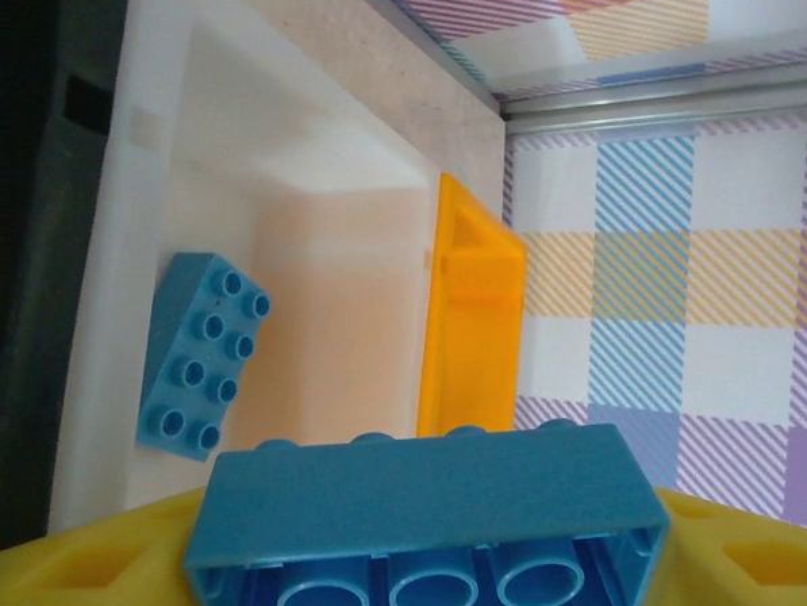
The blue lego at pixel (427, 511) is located 2.3 cm from the end effector's fingertips.
